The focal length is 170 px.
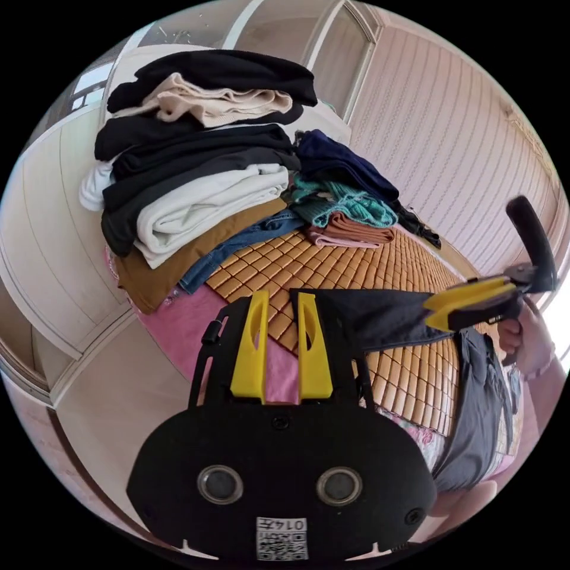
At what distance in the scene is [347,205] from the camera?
1.235 ft

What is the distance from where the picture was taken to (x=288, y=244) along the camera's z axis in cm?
42.3

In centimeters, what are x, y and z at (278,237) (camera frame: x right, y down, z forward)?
(-2.2, -14.2, 43.6)

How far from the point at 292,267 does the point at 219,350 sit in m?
0.31

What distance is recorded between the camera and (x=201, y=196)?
7.38 inches

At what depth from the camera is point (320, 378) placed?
65 millimetres

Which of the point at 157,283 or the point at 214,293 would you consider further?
the point at 214,293

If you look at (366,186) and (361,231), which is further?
(361,231)

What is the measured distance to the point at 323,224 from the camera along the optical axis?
0.39 meters

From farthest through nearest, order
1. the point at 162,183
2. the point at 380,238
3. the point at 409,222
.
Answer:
1. the point at 409,222
2. the point at 380,238
3. the point at 162,183

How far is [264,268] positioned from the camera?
0.35m

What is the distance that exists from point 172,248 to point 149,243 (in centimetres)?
4.2

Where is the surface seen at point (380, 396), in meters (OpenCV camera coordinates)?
(0.154, 0.173, 0.218)

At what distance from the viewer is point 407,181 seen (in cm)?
138.3

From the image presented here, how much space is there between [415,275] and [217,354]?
0.68 m

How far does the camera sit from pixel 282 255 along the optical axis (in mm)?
398

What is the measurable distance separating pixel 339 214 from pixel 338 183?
0.08 meters

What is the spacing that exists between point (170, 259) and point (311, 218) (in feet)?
1.02

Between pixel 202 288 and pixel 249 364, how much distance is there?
260 mm

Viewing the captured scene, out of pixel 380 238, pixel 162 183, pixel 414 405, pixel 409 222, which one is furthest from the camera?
pixel 409 222

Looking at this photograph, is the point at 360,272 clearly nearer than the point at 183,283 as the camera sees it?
No

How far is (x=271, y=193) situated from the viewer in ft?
1.06

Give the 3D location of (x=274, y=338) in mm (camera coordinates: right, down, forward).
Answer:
(-19, 76, 258)
